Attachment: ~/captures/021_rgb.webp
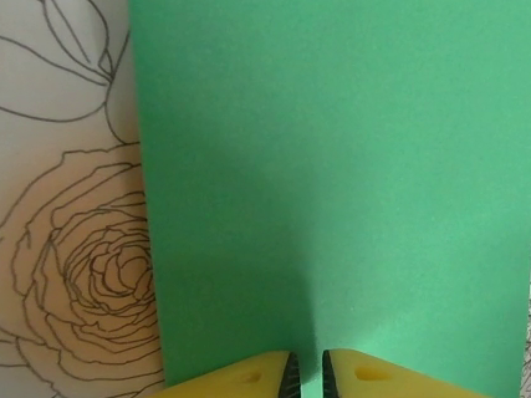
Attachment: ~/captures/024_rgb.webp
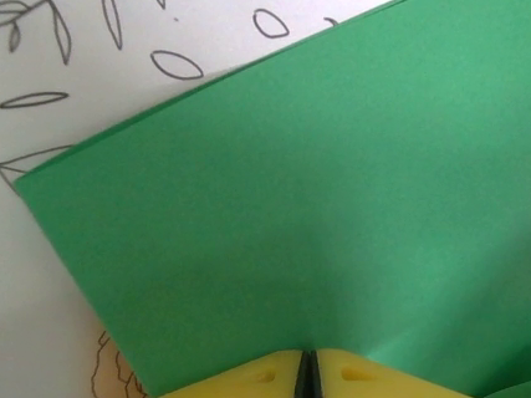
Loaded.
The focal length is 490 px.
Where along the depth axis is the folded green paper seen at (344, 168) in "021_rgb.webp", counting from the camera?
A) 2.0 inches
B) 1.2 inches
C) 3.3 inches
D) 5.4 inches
C
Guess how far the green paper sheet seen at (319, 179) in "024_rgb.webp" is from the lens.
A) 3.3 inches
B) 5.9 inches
A
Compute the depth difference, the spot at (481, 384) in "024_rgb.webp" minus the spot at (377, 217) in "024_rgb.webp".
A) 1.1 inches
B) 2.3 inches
A
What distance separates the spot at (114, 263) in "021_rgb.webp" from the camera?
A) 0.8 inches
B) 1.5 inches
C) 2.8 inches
C
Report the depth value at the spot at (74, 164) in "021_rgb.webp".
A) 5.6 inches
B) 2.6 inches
B
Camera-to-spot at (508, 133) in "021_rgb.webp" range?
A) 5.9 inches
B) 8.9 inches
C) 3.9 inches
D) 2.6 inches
C
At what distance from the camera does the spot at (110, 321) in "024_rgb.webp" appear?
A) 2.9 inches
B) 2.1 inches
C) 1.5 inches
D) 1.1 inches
A
